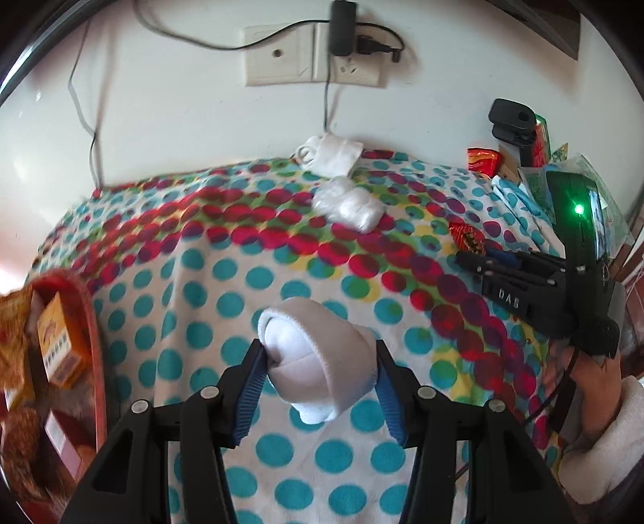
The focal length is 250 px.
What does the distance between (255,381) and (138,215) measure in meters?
0.301

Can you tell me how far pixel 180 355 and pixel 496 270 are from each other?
25.4 centimetres

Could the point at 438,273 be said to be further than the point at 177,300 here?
Yes

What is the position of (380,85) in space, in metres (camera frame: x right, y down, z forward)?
(0.083, -0.256, 0.248)

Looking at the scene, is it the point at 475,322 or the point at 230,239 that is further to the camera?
the point at 230,239

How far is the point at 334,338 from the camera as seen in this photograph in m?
0.089

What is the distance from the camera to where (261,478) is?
118 millimetres

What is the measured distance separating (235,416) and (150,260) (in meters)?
0.223

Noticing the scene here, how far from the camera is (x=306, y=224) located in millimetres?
248

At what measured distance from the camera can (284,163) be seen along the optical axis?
316mm

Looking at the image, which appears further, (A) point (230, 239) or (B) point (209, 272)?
(A) point (230, 239)

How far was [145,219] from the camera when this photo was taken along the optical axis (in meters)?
0.253

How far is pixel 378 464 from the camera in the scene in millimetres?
126

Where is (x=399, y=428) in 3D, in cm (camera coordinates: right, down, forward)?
(2.5, 4.5, 6.1)

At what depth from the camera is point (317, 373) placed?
3.26 inches

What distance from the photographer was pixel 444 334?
182 millimetres

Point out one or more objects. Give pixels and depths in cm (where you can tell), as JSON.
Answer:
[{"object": "rolled white sock", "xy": [317, 362], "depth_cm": 8.3}, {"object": "candy", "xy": [467, 238], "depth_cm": 22.3}, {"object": "red basket", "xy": [91, 322]}]

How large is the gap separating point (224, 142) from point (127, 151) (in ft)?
0.541
